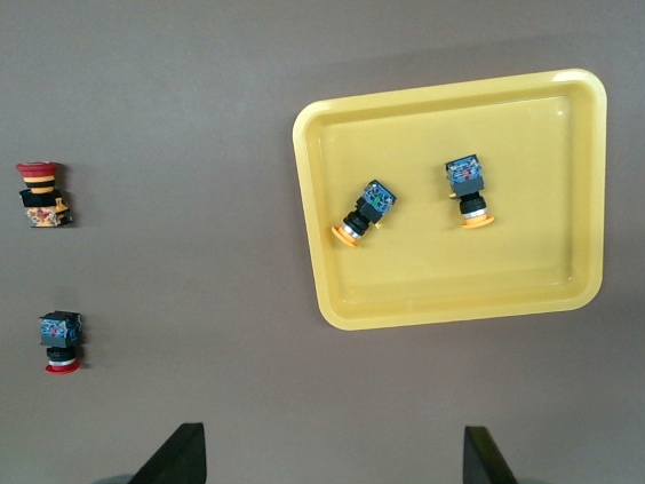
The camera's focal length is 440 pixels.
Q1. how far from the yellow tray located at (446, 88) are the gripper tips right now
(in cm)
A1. 39.8 centimeters

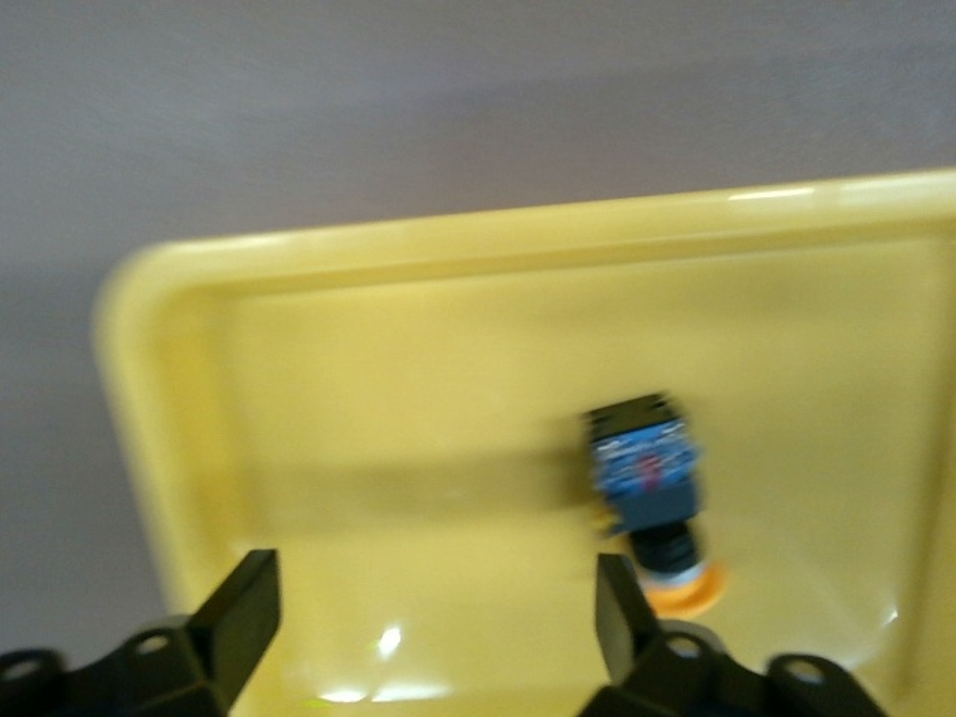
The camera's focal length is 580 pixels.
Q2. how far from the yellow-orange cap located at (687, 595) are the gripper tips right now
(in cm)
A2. 10.4 centimeters

